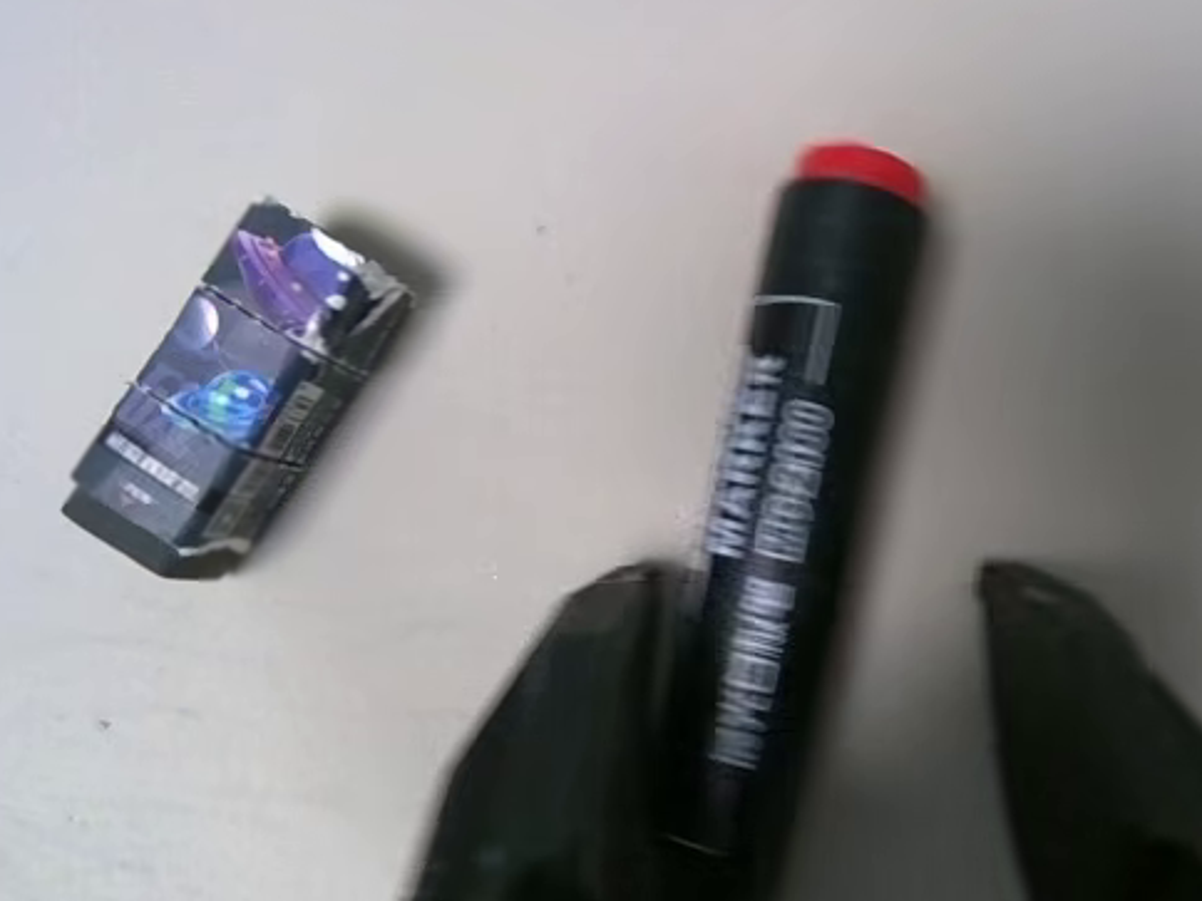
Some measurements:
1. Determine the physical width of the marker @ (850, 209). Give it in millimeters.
Probably around 17 millimeters.
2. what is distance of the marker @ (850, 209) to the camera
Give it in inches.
Estimated at 4.5 inches.
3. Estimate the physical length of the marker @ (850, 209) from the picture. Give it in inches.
My estimate is 3.3 inches.
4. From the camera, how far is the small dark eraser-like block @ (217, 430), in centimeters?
I'd estimate 10.9 centimeters.
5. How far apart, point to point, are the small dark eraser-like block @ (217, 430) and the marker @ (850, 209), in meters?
0.076 meters
